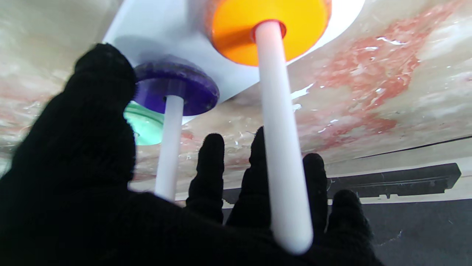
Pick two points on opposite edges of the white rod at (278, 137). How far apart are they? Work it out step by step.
Actual span ≈ 1.0 cm
Edges: (265, 140), (297, 135)
Span in pixels = √((297 - 265)² + (140 - 135)²) = 32 px
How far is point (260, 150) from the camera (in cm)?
12.4
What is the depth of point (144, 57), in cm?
12.1
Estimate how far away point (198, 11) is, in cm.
9.6
